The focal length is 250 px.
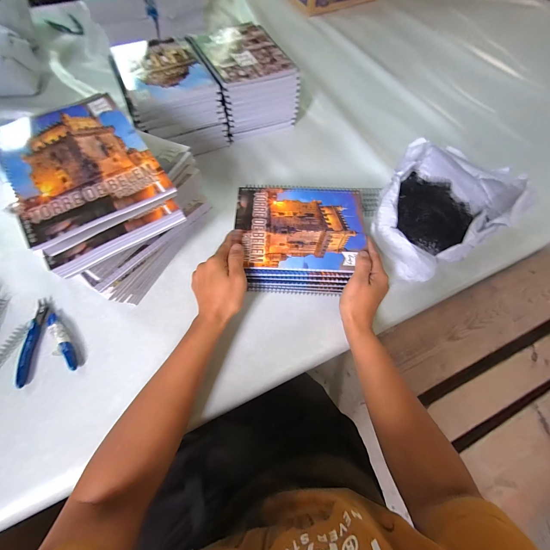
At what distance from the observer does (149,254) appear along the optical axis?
36.0 centimetres

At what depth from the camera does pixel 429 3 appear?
3.459 feet

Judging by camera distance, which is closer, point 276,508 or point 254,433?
point 276,508

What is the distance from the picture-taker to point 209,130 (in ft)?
1.636

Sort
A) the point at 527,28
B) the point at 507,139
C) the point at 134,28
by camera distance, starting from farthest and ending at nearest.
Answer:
the point at 527,28 > the point at 134,28 > the point at 507,139

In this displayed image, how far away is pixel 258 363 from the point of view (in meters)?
0.357

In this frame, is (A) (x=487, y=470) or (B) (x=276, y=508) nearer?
(B) (x=276, y=508)

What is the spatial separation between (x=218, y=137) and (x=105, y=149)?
10.53 inches

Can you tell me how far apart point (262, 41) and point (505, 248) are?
0.614 meters

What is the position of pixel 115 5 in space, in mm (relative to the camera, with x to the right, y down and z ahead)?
(-394, -669, 632)

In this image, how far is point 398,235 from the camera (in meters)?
0.419

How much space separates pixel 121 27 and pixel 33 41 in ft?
0.736

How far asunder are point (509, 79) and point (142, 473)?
45.57 inches

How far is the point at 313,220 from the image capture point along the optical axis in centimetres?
38.8

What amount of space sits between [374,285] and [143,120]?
1.512 ft

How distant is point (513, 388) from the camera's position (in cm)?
91.6

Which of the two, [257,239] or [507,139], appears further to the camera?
[507,139]

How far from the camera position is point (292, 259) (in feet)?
1.175

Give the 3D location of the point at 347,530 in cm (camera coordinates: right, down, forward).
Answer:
(6.3, 22.3, 22.3)

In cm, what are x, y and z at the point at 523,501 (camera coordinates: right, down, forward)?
(82.5, 75.3, 84.8)

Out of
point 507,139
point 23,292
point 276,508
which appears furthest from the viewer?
point 507,139

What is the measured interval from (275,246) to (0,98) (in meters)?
0.751

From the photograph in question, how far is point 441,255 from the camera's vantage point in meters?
0.418
